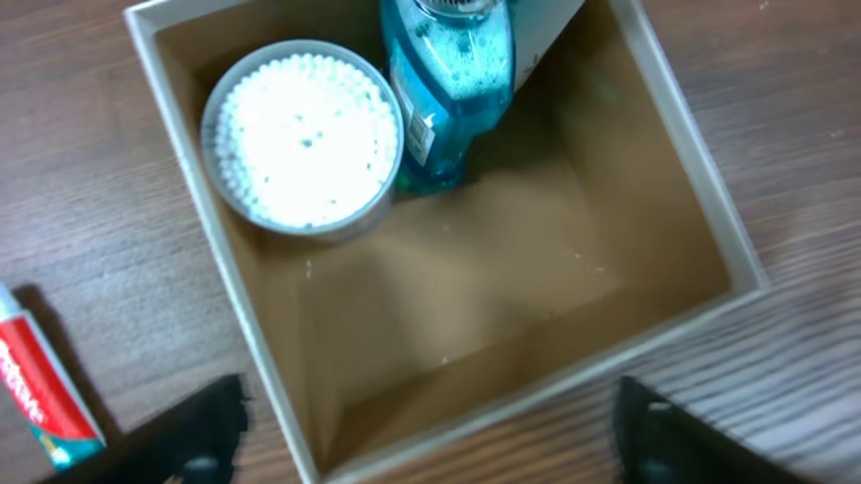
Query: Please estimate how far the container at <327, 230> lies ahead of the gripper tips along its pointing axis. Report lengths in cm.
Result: 9.0 centimetres
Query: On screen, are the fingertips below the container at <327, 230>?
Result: yes
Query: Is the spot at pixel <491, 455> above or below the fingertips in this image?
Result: below
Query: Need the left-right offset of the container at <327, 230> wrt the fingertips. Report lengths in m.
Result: 0.041 metres left
